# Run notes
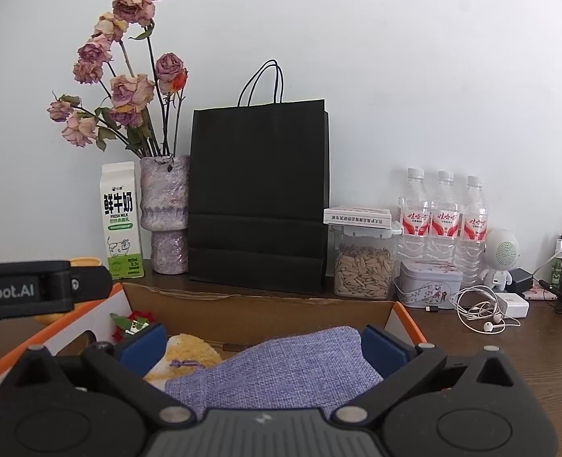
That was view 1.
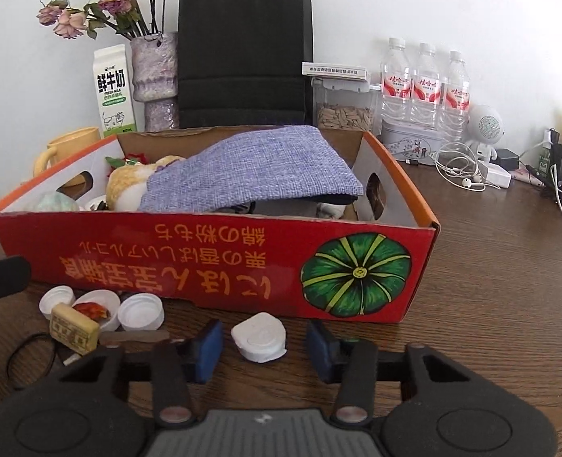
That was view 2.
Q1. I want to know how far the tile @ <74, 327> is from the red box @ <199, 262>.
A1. 8.4 cm.

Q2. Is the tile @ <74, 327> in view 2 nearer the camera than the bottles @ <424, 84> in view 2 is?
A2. Yes.

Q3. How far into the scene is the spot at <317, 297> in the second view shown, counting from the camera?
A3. 16.6 cm.

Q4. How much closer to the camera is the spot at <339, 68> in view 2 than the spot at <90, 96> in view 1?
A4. 28.8 cm.

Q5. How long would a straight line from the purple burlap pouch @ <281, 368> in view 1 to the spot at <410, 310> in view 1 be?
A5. 34.3 cm.

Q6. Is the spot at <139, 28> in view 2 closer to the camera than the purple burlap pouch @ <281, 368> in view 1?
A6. No.

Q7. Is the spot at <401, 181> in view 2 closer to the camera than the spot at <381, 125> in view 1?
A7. Yes.

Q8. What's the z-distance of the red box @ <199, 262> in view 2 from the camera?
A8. 16.0 cm.

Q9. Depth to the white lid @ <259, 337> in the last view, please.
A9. 14.7 cm.

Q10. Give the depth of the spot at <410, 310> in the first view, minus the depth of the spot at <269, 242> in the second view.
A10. 29.0 cm.

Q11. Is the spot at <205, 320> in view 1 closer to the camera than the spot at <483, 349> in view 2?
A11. No.

